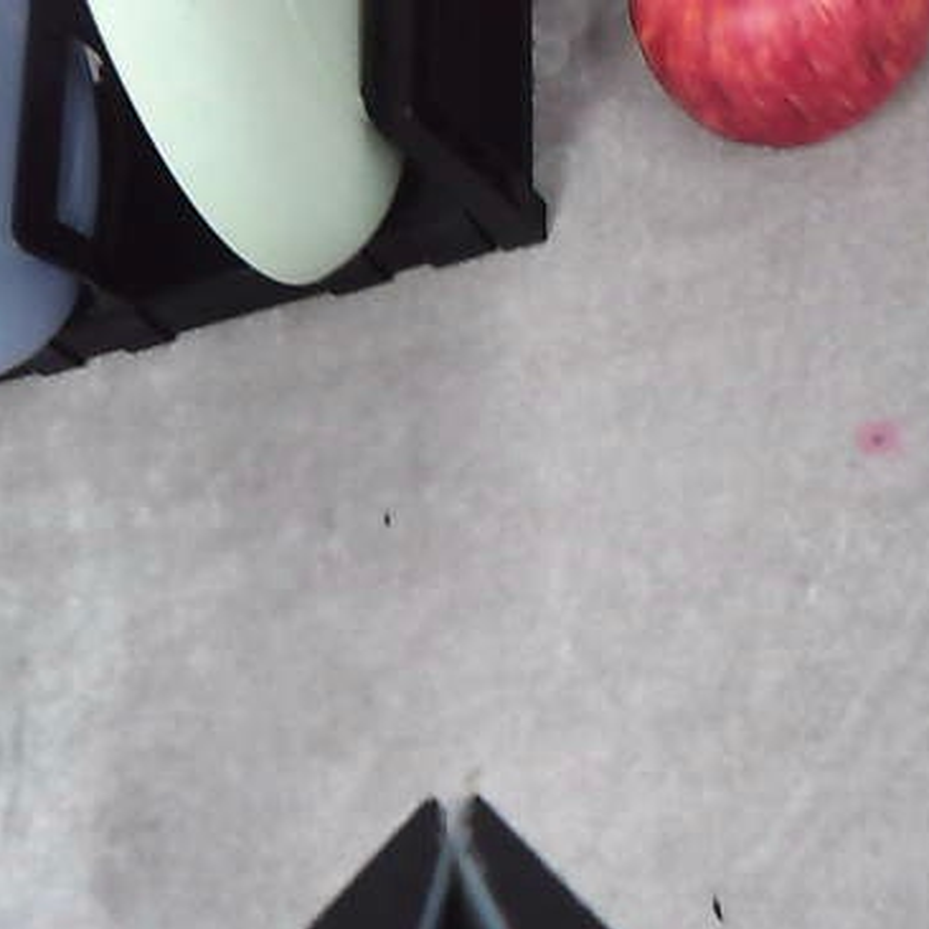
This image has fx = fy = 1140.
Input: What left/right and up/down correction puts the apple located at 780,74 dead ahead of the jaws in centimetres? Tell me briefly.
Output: Shift 8.0 centimeters to the right and 9.2 centimeters up.
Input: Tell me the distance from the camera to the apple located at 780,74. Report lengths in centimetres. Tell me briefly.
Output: Maybe 28.4 centimeters.
